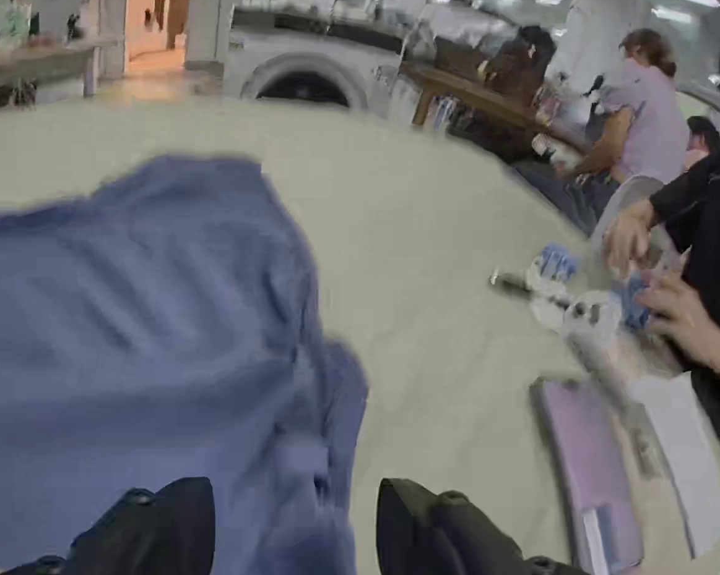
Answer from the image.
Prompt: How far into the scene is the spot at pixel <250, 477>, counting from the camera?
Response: The depth is 14.1 cm.

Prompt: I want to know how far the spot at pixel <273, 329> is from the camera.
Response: Depth: 21.4 cm.

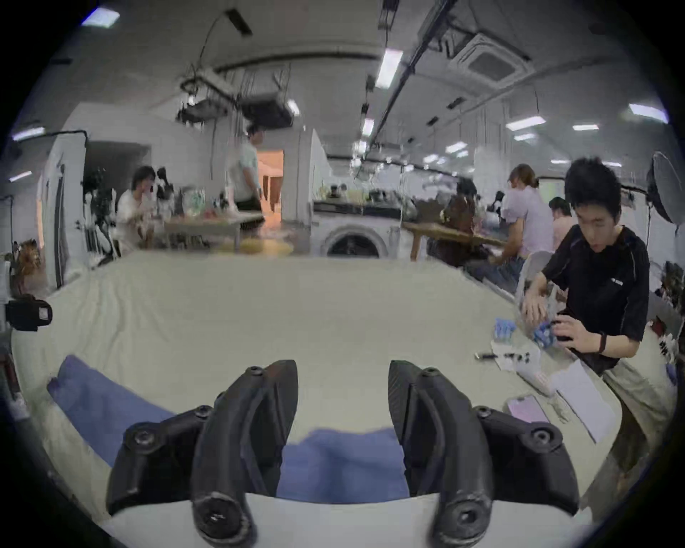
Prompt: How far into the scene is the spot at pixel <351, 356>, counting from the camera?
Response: The depth is 35.4 cm.

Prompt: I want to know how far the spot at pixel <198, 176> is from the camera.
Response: Depth: 436.1 cm.

